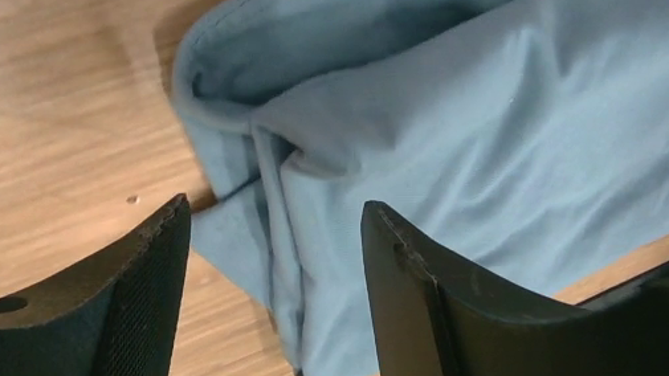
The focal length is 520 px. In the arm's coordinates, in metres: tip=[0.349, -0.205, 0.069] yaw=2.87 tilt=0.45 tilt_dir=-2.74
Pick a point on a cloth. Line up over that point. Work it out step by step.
Cloth: pixel (489, 66)
Where the gripper would land: (247, 146)
Offset right in the image ≈ 0.085 m
Offset up in the image ≈ 0.019 m
Image right, in the arm's axes = (cos(yaw), sin(yaw)) = (cos(2.87), sin(2.87)) = (-0.963, 0.268)
Image up, in the arm's axes = (-sin(yaw), cos(yaw)) = (-0.268, -0.963)
Move = offset right × image right + offset up × image up = 0.085 × (-0.963, 0.268) + 0.019 × (-0.268, -0.963) = (-0.087, 0.004) m
New position = tip + move = (0.349, -0.205) + (-0.087, 0.004) = (0.262, -0.201) m
Length of the move = √((-0.087)² + 0.004²) = 0.087 m
Lined up before moving (within 0.02 m)? 0.087 ≥ 0.02, so no
